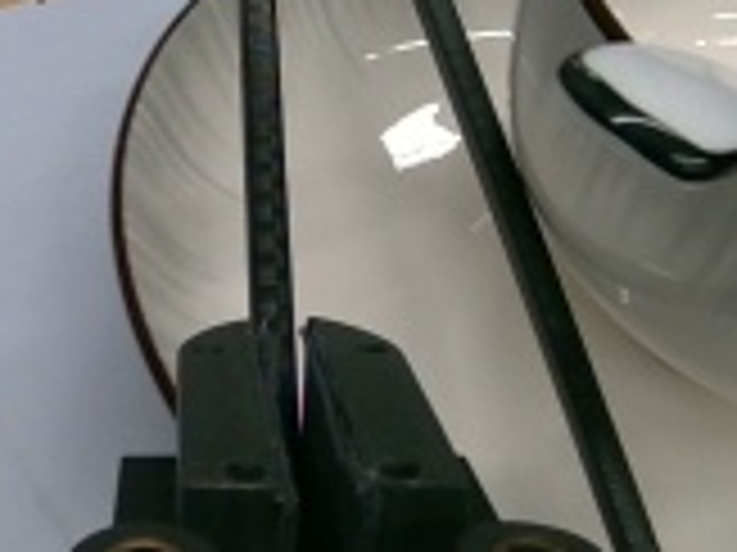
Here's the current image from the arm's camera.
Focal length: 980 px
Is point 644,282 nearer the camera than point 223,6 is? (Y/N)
Y
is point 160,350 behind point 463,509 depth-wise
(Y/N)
Y
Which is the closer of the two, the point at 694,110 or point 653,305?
the point at 694,110
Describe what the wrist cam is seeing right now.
Black gripper jaws are at the bottom of the frame, with two long dark rods or sticks running up over a glossy off-white dish with a dark rim. Another light-coloured, glossy piece with a dark-edged white part sits at the right. The surface on the left is plain and pale bluish.
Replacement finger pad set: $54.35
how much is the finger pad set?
$54.35
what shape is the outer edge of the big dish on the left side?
Curved, rounded
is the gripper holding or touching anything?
Looks like a thin dark rod at the jaws
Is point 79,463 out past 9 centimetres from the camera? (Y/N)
Y
